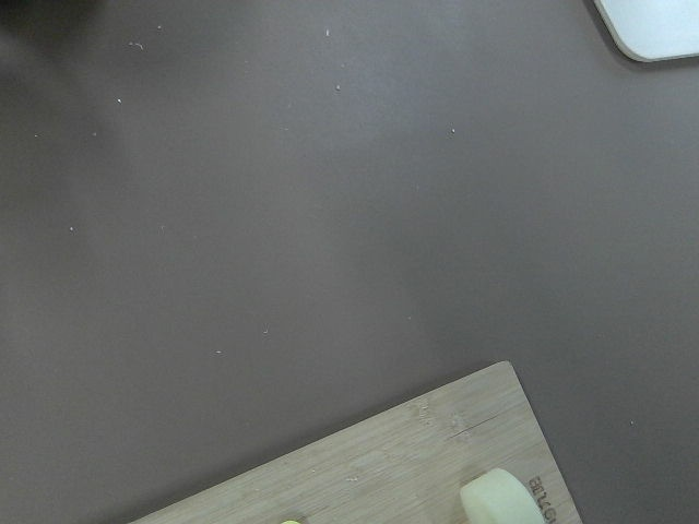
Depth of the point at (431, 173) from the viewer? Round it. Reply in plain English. Depth: 18 inches.
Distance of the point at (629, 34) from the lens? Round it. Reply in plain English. About 23 inches.
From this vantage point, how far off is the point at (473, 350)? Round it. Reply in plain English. I'd estimate 16 inches.
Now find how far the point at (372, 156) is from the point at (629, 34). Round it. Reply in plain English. My estimate is 15 inches.
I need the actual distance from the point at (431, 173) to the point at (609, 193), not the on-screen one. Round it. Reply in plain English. Around 8 inches.
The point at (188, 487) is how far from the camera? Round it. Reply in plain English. The point at (188, 487) sits about 13 inches away.
